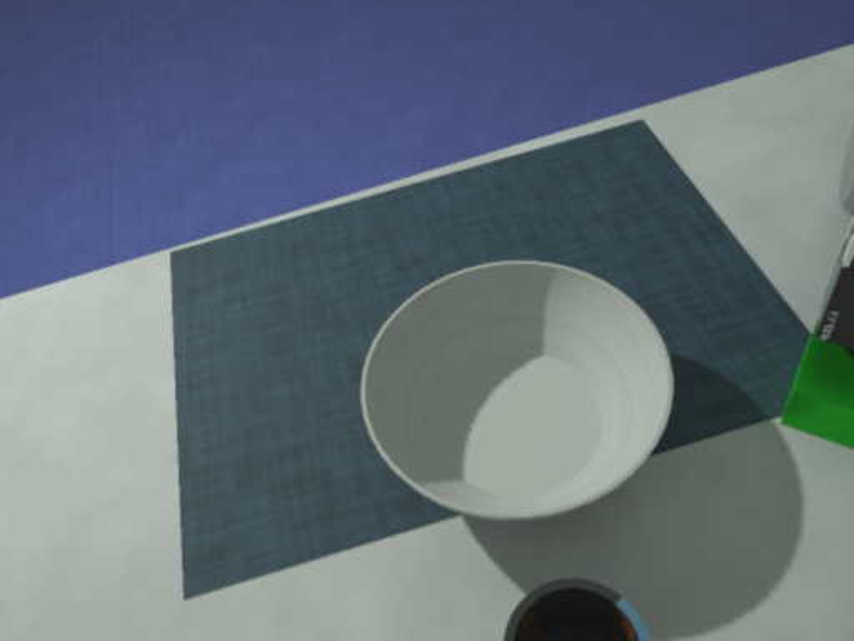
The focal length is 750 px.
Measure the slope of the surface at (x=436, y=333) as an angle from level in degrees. 54
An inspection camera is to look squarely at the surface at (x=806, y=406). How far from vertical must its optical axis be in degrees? 90
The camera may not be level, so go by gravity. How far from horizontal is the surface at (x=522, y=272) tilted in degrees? 72
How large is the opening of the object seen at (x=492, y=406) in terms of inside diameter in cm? 13.1
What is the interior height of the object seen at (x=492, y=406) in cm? 3.8
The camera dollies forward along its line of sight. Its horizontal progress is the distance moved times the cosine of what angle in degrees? 50
